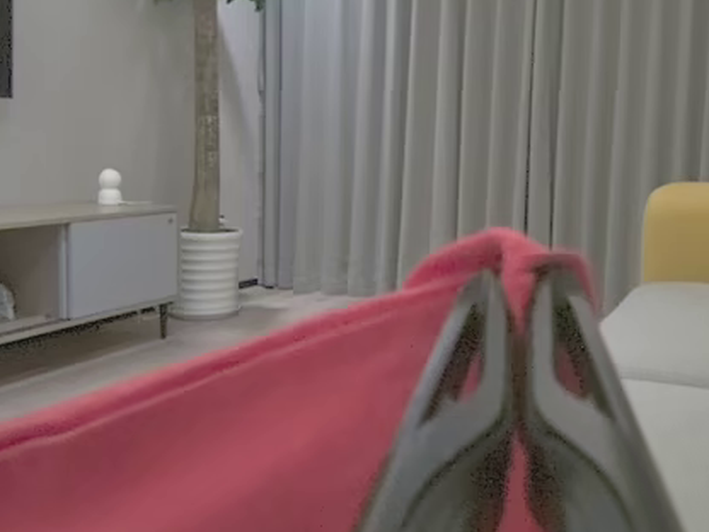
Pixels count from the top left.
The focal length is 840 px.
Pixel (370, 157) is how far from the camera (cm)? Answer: Approximately 394.5 centimeters.
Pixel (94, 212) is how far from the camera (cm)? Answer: Approximately 291.3 centimeters.
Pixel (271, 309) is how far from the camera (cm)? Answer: Approximately 364.4 centimeters.
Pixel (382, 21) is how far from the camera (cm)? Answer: Approximately 384.3 centimeters.
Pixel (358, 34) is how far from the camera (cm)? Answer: Approximately 390.7 centimeters.
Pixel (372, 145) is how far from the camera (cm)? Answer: Approximately 393.7 centimeters.
